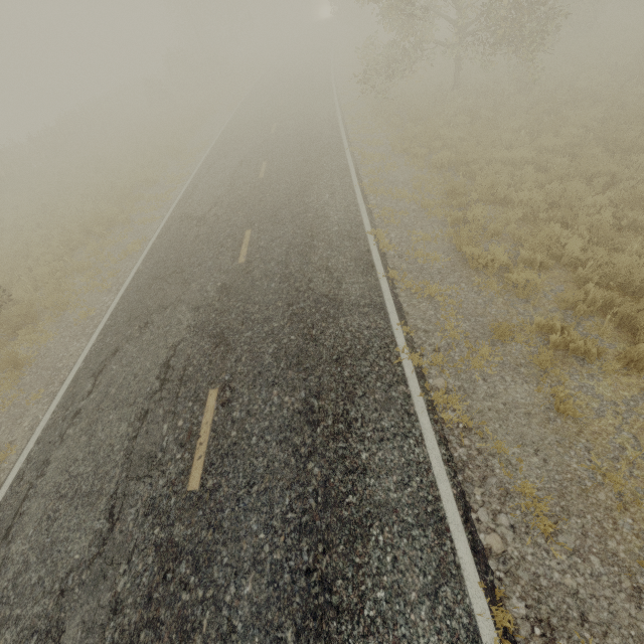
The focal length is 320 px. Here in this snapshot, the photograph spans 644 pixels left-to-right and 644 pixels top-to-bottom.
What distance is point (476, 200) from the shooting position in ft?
31.2

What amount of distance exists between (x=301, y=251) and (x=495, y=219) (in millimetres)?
5318

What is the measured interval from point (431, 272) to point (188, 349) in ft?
19.1

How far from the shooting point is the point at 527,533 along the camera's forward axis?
4.01 meters

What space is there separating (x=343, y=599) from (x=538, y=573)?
90.1 inches

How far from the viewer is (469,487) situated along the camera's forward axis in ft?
14.5

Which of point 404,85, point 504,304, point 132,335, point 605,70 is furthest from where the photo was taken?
point 404,85

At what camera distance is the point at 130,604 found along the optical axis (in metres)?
4.02

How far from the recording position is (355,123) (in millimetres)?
16422

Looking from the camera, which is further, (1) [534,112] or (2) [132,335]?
(1) [534,112]

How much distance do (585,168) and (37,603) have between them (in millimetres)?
14467

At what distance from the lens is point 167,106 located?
28.8 meters

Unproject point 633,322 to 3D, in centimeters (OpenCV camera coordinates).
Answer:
(554, 1, 573)

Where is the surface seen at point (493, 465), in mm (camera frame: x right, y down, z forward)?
(2450, 2047, 4598)

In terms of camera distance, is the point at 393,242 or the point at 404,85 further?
the point at 404,85

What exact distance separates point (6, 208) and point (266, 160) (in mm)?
13278

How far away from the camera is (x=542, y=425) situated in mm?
4855

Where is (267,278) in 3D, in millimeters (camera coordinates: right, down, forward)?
(-1401, -1118, 8227)

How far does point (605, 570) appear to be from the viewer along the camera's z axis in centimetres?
366

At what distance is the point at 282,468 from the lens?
4.84m

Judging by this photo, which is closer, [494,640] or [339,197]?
[494,640]

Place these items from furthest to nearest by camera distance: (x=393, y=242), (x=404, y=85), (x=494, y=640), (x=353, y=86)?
(x=353, y=86)
(x=404, y=85)
(x=393, y=242)
(x=494, y=640)

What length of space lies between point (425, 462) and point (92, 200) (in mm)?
18377
